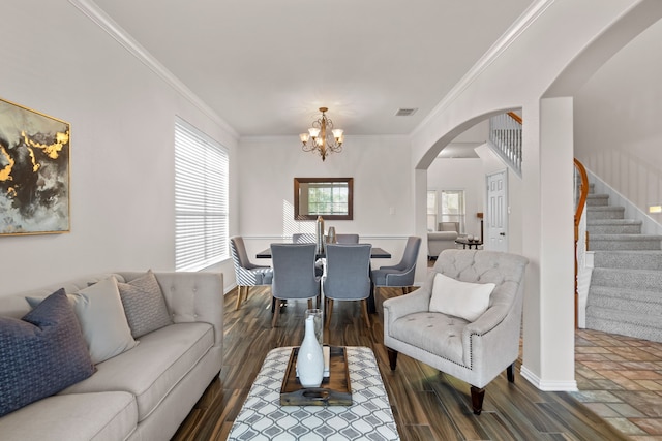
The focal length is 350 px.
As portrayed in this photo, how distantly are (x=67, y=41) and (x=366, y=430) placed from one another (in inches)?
112

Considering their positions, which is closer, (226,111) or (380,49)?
(380,49)

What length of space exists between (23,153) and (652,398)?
163 inches

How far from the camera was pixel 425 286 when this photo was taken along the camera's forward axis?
2.95m

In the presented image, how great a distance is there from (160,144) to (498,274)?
3.33 metres

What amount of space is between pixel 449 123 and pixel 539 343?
273 cm

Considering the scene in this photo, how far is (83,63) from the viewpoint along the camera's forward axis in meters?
2.38

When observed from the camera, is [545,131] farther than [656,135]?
No

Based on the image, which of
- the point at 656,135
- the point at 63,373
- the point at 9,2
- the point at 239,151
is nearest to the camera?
the point at 63,373

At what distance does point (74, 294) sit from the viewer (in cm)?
184

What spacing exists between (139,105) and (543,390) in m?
3.94

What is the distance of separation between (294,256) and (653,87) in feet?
15.9

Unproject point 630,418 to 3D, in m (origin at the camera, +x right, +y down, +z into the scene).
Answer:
(1.80, 1.19, 2.08)

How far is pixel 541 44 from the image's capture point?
2.41m

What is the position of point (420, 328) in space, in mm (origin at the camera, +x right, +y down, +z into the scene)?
(625, 759, 2422)

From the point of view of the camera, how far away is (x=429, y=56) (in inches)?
124

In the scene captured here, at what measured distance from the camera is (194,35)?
2750mm

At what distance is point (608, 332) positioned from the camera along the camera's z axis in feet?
11.9

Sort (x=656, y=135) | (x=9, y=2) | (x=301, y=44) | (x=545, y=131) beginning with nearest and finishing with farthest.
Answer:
(x=9, y=2)
(x=545, y=131)
(x=301, y=44)
(x=656, y=135)

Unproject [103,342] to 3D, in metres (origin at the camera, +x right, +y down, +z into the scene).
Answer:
(-1.18, 0.63, 1.79)

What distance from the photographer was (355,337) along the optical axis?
3.53 metres

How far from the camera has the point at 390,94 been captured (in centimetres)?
410

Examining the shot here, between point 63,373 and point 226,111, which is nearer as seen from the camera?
point 63,373
